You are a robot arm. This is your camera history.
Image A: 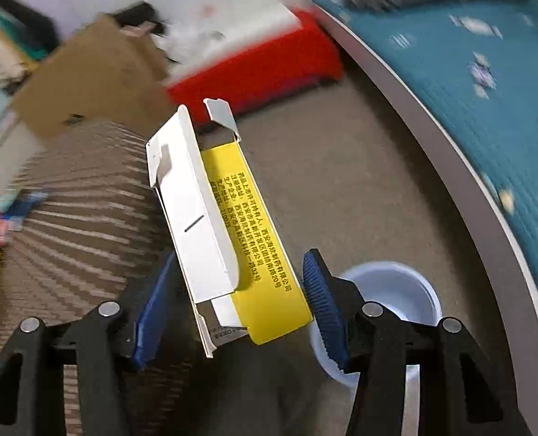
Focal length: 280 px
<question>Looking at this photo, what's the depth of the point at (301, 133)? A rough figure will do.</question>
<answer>Roughly 47 inches from the viewpoint.</answer>
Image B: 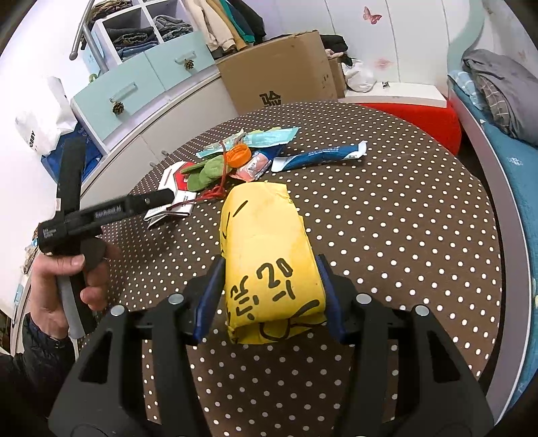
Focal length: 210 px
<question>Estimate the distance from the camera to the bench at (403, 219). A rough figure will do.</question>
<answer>5 inches.</answer>
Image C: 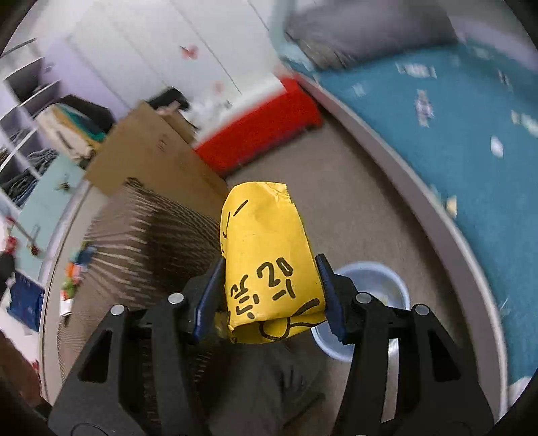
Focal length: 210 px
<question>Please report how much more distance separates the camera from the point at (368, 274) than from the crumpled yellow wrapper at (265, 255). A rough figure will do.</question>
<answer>It's 16 inches deeper.</answer>
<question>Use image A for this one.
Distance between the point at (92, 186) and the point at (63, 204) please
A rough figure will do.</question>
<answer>About 2 inches apart.</answer>
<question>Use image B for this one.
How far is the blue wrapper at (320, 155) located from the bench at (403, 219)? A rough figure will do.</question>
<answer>Approximately 4 inches.</answer>
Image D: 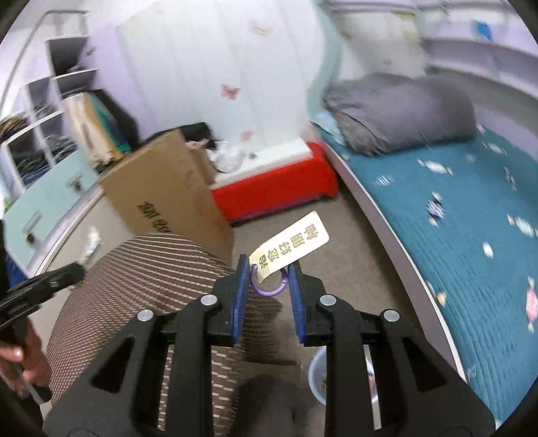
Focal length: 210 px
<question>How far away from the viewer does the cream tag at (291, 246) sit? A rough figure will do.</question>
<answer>Depth: 5 inches.</answer>
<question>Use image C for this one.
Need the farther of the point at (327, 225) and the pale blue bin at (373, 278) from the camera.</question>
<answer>The more distant is the point at (327, 225).</answer>
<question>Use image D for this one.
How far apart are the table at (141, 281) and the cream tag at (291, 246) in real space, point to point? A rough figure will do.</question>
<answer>The distance is about 14 inches.</answer>
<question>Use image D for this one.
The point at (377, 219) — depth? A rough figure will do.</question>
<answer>The point at (377, 219) sits about 29 inches away.</answer>
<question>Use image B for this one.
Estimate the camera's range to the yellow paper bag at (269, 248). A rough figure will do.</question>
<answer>Its depth is about 4 inches.</answer>
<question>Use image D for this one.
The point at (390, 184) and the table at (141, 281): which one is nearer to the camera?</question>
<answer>The table at (141, 281) is nearer the lens.</answer>
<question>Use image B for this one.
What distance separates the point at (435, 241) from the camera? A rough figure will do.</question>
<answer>5 inches.</answer>
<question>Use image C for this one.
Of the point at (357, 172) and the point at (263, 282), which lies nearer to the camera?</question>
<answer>The point at (263, 282) is the nearer one.</answer>
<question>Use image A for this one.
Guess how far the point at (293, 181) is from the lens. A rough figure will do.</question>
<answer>Roughly 42 inches from the viewpoint.</answer>
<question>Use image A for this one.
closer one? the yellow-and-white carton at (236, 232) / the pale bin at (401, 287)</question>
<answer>The yellow-and-white carton is nearer the lens.</answer>
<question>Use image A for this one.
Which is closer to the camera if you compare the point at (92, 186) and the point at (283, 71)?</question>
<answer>The point at (92, 186) is the nearer one.</answer>
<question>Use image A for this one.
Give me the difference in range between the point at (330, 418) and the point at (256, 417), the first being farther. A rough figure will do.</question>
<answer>Estimated 14 inches.</answer>
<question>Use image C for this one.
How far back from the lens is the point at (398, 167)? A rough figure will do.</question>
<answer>About 18 inches.</answer>
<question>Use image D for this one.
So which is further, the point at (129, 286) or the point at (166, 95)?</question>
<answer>The point at (166, 95), by depth.</answer>
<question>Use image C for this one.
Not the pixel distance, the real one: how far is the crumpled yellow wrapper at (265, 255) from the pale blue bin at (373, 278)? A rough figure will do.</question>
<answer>21 inches or so.</answer>
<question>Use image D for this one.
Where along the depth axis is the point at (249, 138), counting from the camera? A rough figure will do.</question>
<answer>I'd say 59 inches.</answer>
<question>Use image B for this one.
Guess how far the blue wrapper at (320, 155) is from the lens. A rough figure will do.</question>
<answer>Depth: 8 inches.</answer>
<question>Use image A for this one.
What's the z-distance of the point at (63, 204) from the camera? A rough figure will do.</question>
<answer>Estimated at 9 inches.</answer>
